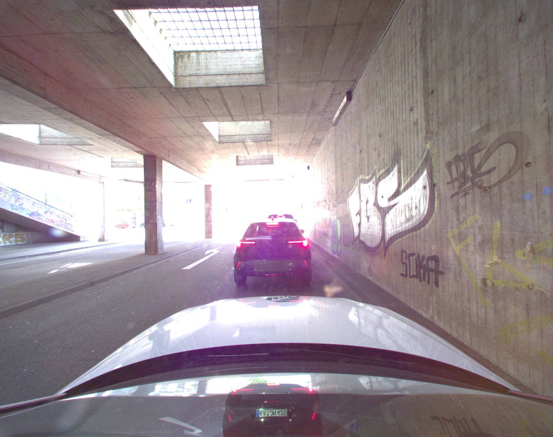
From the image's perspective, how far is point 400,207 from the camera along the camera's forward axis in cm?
348

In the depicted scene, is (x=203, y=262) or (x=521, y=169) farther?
(x=203, y=262)

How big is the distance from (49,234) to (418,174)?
22.2 m

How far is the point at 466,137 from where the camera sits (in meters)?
2.25

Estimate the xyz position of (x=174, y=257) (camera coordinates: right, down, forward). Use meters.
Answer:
(-4.16, 1.58, 8.15)

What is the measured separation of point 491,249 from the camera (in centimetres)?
200

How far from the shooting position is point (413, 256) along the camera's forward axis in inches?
125

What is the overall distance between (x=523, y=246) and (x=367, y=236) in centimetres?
307

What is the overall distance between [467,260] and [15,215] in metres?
20.2

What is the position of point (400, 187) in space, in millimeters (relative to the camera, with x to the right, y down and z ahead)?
(2018, -500, 3482)

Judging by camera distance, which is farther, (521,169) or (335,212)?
(335,212)

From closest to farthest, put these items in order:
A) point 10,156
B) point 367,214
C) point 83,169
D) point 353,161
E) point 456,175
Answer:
point 456,175 → point 367,214 → point 353,161 → point 10,156 → point 83,169

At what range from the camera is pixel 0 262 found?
8.55 metres

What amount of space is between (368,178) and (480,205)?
269 cm

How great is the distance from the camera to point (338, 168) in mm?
6917

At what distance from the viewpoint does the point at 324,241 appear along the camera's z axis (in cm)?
955

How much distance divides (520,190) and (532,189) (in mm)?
97

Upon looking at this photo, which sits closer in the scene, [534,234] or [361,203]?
[534,234]

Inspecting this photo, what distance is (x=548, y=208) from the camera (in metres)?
1.58

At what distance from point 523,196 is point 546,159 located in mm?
309

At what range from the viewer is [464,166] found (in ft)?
7.43

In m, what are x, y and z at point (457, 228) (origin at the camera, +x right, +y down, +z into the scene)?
(2.04, 0.13, 2.38)

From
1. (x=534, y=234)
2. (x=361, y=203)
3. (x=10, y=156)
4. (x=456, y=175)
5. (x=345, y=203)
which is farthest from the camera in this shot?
(x=10, y=156)
